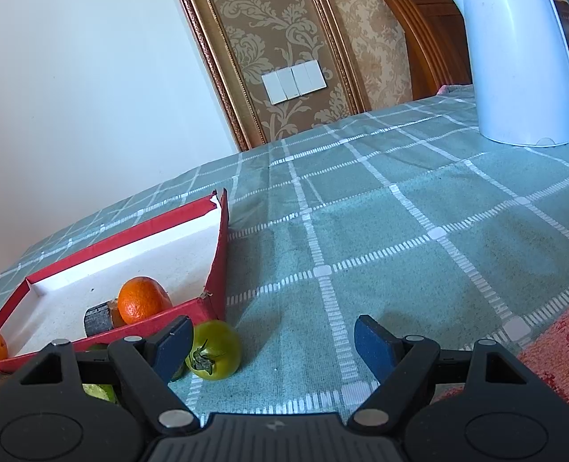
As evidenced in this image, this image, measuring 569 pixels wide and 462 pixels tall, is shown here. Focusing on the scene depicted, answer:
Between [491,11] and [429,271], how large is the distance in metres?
0.308

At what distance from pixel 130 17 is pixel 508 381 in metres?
1.048

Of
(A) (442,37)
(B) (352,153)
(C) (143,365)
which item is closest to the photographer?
(C) (143,365)

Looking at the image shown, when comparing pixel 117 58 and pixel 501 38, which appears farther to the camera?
pixel 117 58

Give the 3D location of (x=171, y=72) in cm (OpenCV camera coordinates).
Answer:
(-31.3, -44.9, 82.5)

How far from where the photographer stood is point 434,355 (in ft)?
0.260

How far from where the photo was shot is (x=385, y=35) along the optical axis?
944 millimetres

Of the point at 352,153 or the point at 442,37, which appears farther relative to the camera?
the point at 442,37

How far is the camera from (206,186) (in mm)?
519

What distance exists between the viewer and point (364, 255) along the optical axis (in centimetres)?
23.6

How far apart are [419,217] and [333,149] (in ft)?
0.839

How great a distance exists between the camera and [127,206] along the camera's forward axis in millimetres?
638

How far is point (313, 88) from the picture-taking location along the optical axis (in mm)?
883

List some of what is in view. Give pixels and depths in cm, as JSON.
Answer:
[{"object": "green tomato", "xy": [216, 349], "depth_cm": 16.1}, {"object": "white kettle", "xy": [522, 48], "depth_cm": 25.2}, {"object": "green checked cloth", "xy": [388, 230], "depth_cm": 25.3}]

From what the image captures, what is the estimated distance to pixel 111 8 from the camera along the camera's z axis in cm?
69.6

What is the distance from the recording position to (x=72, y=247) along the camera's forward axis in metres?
0.524

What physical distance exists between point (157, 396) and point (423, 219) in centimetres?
23.9

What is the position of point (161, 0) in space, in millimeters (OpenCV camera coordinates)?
(-343, -665, 738)
